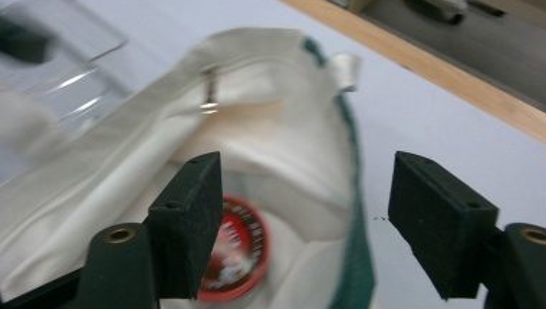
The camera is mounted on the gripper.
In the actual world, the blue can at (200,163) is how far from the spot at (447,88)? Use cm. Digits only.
blue can not found
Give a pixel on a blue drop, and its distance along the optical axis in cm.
not in view
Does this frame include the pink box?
no
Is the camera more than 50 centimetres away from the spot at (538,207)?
no
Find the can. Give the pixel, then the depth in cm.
(232,259), 18.3 centimetres
